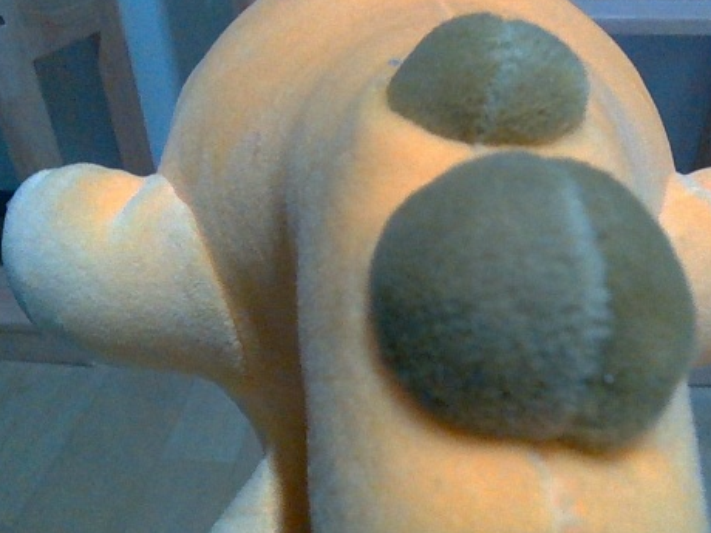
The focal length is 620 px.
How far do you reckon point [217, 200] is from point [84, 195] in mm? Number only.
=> 29
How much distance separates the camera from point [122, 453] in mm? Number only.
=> 795
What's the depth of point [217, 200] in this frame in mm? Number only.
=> 111
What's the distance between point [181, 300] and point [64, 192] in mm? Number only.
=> 33
